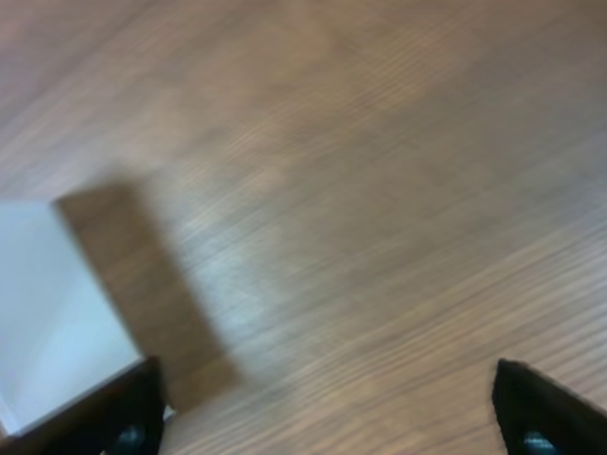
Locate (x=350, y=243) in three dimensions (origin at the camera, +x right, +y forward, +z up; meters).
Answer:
(0.032, 0.268, -0.010)

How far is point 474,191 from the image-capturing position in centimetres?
24.4

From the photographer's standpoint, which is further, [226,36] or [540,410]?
[226,36]

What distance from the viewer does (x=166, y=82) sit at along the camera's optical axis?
29.6 centimetres

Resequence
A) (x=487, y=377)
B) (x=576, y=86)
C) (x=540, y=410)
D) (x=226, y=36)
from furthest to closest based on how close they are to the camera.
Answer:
(x=226, y=36) > (x=487, y=377) > (x=576, y=86) > (x=540, y=410)

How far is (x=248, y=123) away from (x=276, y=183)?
0.149 ft

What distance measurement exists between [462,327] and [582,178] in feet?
0.378

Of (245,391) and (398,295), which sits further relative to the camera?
(245,391)

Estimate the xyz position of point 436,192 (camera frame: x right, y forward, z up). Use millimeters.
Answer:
(84, 251, 22)

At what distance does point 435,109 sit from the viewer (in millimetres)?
248

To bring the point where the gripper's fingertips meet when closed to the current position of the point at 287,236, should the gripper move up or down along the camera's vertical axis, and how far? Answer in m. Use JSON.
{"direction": "up", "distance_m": 0.028}

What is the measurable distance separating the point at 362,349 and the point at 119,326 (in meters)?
0.180

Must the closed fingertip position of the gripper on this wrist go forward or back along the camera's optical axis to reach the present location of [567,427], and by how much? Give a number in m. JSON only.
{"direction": "back", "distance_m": 0.032}

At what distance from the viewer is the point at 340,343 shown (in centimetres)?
27.4

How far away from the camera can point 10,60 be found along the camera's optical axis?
330 millimetres

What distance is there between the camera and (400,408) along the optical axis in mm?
266

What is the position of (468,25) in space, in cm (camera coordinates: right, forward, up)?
(10.0, 23.9, 12.3)

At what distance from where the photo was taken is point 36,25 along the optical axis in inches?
12.68

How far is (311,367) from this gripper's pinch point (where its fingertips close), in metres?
0.196

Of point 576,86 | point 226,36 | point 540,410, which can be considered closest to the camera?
point 540,410

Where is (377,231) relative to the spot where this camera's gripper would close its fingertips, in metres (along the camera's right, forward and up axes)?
(0.040, 0.168, 0.032)

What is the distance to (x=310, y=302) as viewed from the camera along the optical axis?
0.278m

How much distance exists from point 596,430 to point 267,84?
0.261 m

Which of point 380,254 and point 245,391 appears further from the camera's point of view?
point 245,391

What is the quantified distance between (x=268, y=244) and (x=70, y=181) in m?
0.163

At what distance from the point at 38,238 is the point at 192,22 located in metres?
0.184

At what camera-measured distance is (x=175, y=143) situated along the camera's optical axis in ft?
0.975
